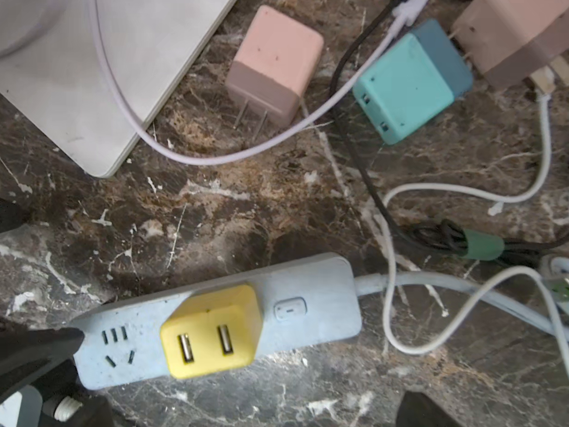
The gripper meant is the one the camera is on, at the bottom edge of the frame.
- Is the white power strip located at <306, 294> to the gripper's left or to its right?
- Right, no doubt.
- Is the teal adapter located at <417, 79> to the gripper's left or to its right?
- Right, no doubt.
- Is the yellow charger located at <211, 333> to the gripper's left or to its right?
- Left, no doubt.
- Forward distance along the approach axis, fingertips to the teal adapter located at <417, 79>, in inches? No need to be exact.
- Looks like 5 inches.
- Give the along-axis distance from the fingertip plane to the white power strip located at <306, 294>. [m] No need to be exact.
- 0.08 meters more.
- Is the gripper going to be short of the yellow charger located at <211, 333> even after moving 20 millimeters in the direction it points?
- yep
